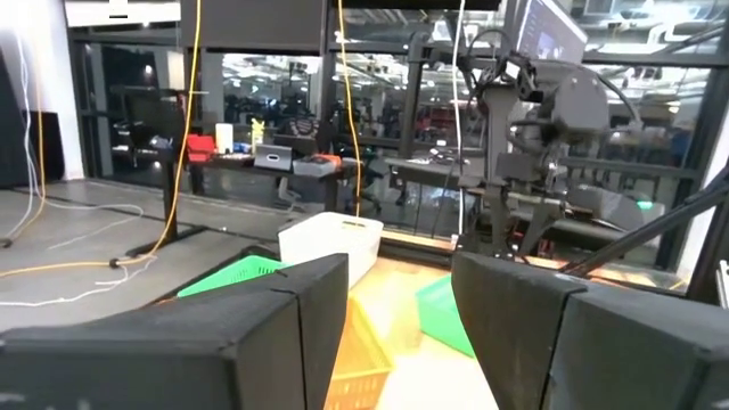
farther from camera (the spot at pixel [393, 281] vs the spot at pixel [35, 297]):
The spot at pixel [35, 297]
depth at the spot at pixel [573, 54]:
1.1 meters
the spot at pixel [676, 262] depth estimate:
2.5 meters
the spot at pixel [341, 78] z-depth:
2.9 meters
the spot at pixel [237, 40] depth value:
2.8 meters
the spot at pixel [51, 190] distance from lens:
3.5 meters
